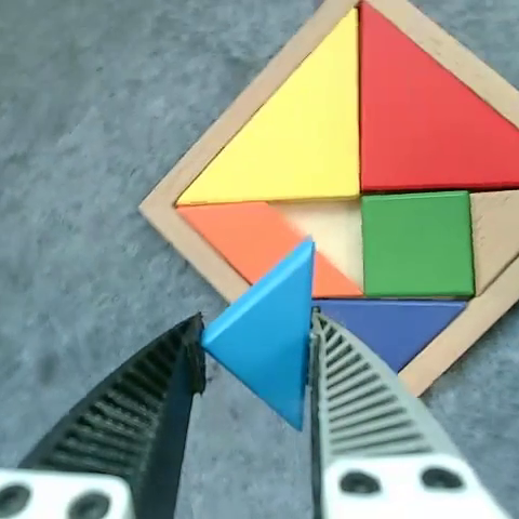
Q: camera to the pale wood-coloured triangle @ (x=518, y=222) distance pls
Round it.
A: 0.16 m
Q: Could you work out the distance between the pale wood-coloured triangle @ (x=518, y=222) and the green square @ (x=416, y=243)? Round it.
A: 0.03 m
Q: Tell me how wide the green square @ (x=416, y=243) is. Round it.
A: 0.03 m
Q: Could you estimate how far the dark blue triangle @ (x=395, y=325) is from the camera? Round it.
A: 0.16 m
